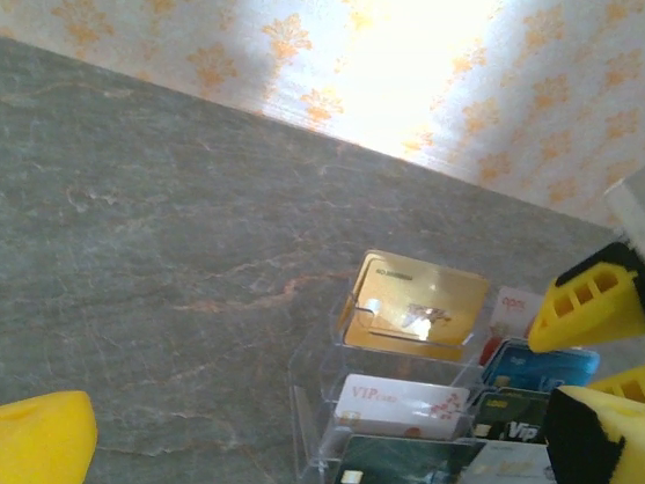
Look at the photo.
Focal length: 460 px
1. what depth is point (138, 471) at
238 millimetres
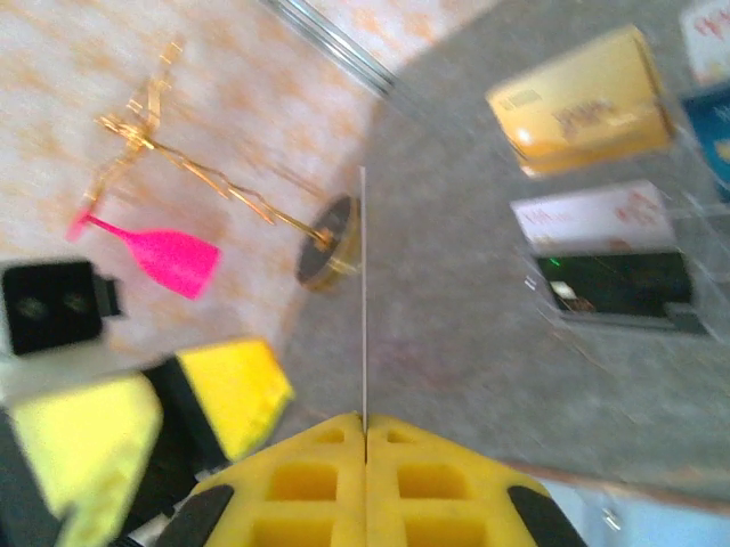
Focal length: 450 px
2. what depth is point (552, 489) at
252 millimetres
